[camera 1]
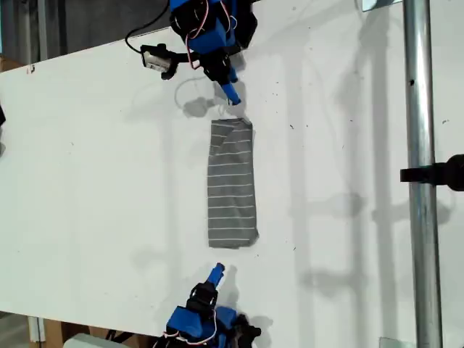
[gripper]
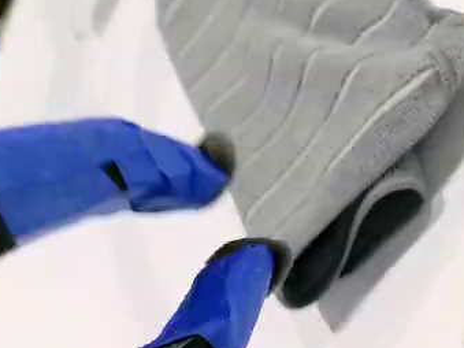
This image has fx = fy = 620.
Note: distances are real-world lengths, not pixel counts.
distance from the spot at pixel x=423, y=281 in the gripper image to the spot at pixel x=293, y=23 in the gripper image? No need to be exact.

0.12 m

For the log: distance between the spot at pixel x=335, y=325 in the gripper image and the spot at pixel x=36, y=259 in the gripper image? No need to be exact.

0.38 m

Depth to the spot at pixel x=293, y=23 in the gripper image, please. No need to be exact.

0.26 m

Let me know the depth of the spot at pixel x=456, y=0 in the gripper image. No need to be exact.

0.22 m

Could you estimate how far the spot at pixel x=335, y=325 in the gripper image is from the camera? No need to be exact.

0.25 m

